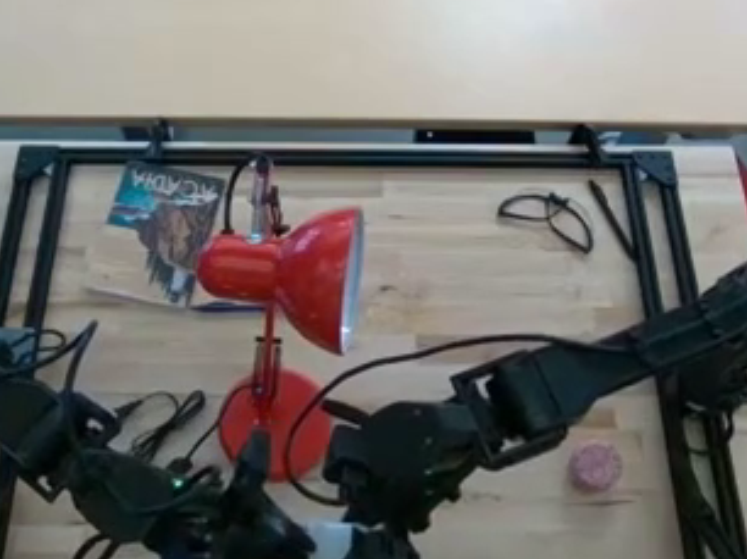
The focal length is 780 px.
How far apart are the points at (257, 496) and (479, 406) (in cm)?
19.3
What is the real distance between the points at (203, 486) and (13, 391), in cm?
17.6
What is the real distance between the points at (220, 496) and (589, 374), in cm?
32.3
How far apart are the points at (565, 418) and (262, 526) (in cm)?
26.5
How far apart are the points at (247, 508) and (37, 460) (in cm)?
17.5
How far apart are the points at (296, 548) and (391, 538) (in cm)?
9.7
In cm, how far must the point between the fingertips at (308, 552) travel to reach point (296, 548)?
1.9
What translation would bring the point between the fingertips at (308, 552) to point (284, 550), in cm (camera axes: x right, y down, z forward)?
-2.2, -0.3, -0.2
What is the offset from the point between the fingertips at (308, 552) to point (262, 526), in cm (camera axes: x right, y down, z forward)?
-3.8, -3.7, -4.0
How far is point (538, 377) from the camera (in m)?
0.614
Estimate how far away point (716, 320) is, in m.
0.619
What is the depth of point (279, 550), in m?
0.694
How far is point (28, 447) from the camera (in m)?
0.622
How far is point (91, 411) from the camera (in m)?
0.637
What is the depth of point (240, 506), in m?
0.661
